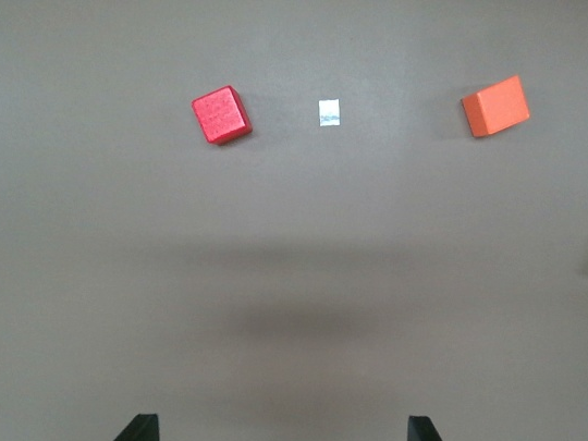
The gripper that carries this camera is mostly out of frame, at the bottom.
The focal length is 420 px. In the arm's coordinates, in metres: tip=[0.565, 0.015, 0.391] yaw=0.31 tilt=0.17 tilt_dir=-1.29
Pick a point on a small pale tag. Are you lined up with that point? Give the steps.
Small pale tag: pixel (330, 113)
Going straight down, the gripper lands at: (304, 236)
Error right in the picture ≈ 0.035 m
Error up in the picture ≈ 0.152 m
Picture right, in the arm's axes = (cos(yaw), sin(yaw)) = (cos(0.31), sin(0.31)) = (0.952, 0.305)
Picture up, in the arm's axes = (-sin(yaw), cos(yaw)) = (-0.305, 0.952)
Move = error right · picture right + error up · picture up = 0.035 · (0.952, 0.305) + 0.152 · (-0.305, 0.952) = (-0.013, 0.155) m
Goal = tip + move = (0.565, 0.015) + (-0.013, 0.155) = (0.552, 0.170) m
Length of the move = √((-0.013)² + 0.155²) = 0.156 m
Lined up (within 0.02 m)? 0.156 ≥ 0.02, so no
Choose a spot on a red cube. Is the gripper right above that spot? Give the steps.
Red cube: pixel (221, 117)
Going straight down, the gripper lands at: (304, 236)
Error right in the picture ≈ -0.089 m
Error up in the picture ≈ 0.146 m
Picture right, in the arm's axes = (cos(yaw), sin(yaw)) = (cos(0.31), sin(0.31)) = (0.952, 0.305)
Picture up, in the arm's axes = (-sin(yaw), cos(yaw)) = (-0.305, 0.952)
Move = error right · picture right + error up · picture up = -0.089 · (0.952, 0.305) + 0.146 · (-0.305, 0.952) = (-0.129, 0.112) m
Goal = tip + move = (0.565, 0.015) + (-0.129, 0.112) = (0.436, 0.127) m
Length of the move = √((-0.129)² + 0.112²) = 0.171 m
Lined up (within 0.02 m)? 0.171 ≥ 0.02, so no
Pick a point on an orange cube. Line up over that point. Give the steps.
Orange cube: pixel (495, 107)
Going straight down, the gripper lands at: (304, 236)
Error right in the picture ≈ 0.220 m
Error up in the picture ≈ 0.151 m
Picture right, in the arm's axes = (cos(yaw), sin(yaw)) = (cos(0.31), sin(0.31)) = (0.952, 0.305)
Picture up, in the arm's axes = (-sin(yaw), cos(yaw)) = (-0.305, 0.952)
Move = error right · picture right + error up · picture up = 0.220 · (0.952, 0.305) + 0.151 · (-0.305, 0.952) = (0.163, 0.211) m
Goal = tip + move = (0.565, 0.015) + (0.163, 0.211) = (0.728, 0.226) m
Length of the move = √(0.163² + 0.211²) = 0.267 m
Lined up already (within 0.02 m)? 0.267 ≥ 0.02, so no
